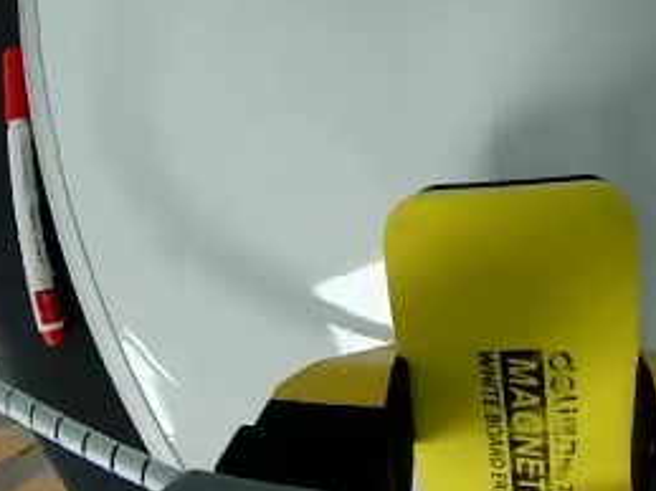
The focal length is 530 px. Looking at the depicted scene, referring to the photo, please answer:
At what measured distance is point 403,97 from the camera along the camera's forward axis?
0.161 meters

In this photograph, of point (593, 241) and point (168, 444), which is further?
point (168, 444)

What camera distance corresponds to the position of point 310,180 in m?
0.178

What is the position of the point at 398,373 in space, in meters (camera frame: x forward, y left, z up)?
(0.098, -0.012, -0.024)

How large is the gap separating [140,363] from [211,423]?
4.1 cm

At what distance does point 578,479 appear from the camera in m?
0.091

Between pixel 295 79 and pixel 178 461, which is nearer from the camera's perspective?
pixel 295 79

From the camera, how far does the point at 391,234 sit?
98 millimetres

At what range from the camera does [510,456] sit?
0.097 metres

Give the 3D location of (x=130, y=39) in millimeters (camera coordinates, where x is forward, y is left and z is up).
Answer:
(202, 88, 77)

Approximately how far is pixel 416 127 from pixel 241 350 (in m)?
0.108

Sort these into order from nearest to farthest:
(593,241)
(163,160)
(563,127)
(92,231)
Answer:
(593,241) < (563,127) < (163,160) < (92,231)

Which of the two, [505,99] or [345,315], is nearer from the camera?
[505,99]

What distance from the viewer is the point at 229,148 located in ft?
0.620

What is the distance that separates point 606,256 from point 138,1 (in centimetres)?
20.0

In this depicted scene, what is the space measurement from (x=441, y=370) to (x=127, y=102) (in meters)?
0.169

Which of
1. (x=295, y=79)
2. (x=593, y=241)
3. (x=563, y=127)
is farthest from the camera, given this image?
(x=295, y=79)

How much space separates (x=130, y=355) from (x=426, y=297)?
178mm

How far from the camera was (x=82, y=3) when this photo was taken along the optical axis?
21.2cm

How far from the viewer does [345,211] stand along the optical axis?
6.91 inches

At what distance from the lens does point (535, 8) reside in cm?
13.9

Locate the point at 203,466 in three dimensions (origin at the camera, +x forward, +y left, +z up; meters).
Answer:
(0.228, 0.064, -0.101)

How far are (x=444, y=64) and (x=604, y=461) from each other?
0.120m
